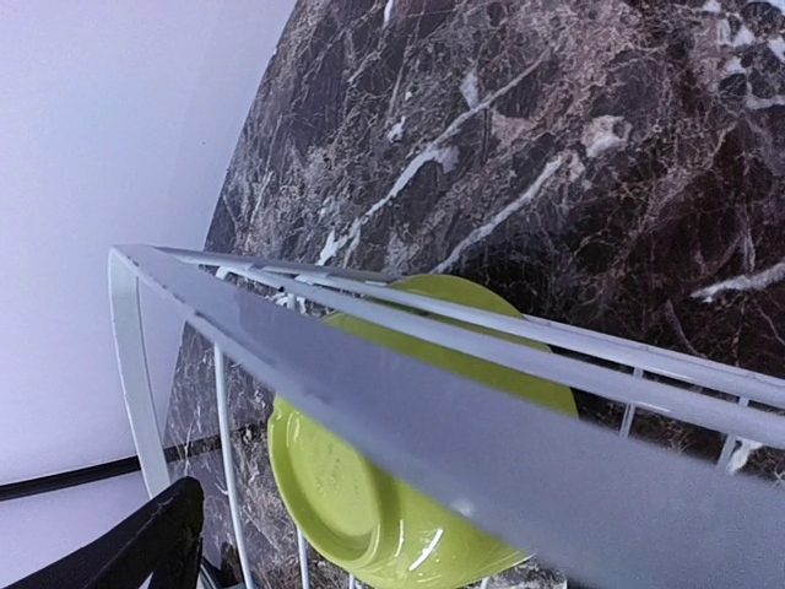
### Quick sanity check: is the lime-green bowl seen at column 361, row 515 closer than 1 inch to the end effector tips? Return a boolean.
true

